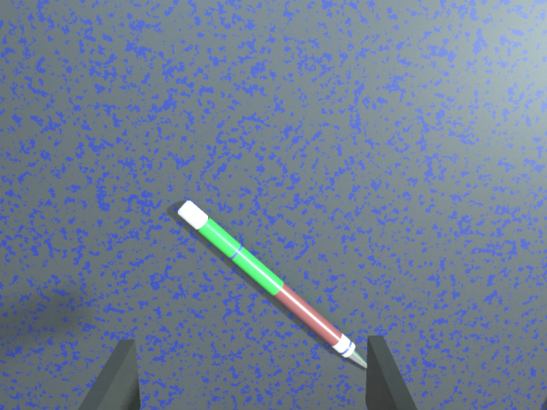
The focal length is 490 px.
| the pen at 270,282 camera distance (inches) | 9.5 |
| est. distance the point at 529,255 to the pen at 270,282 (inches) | 5.2 |
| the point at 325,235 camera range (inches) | 9.6 |
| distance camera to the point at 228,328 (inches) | 10.1 |
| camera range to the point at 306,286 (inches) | 9.9 |
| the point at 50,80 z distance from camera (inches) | 8.8 |
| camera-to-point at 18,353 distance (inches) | 10.1 |
